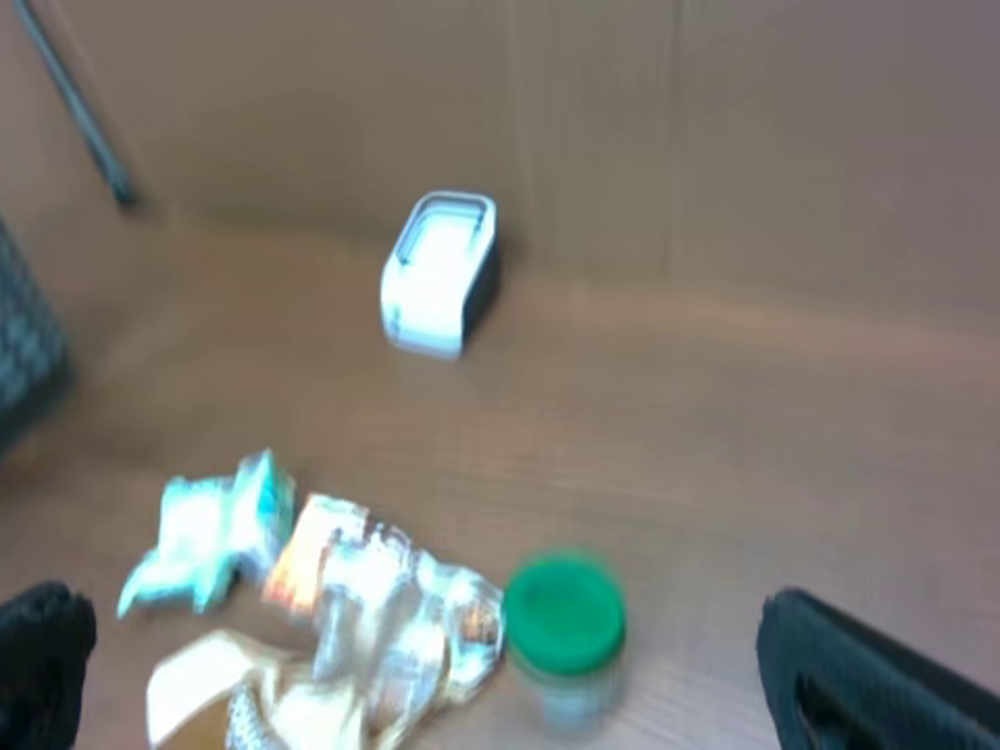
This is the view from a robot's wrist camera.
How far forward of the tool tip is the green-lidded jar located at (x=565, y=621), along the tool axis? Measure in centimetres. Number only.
19.4
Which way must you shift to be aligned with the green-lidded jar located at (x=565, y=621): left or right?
right
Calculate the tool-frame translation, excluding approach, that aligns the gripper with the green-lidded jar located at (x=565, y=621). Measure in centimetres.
6.5 to the right and 19.3 down
